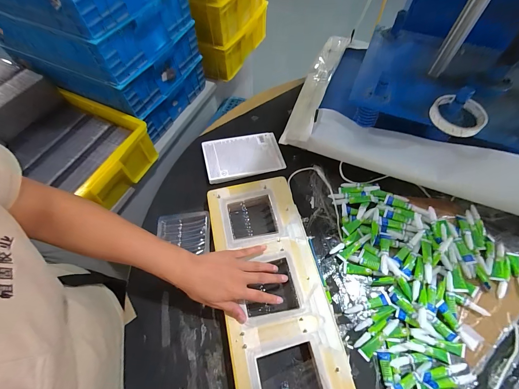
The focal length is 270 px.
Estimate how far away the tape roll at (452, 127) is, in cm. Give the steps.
Edges: (429, 116), (488, 116)
True size: about 10.9 cm
Apparent size = 488 - 429 = 59 px
Depth = focal length * true size / apparent size = 270 * 10.9 / 59 = 49.9 cm
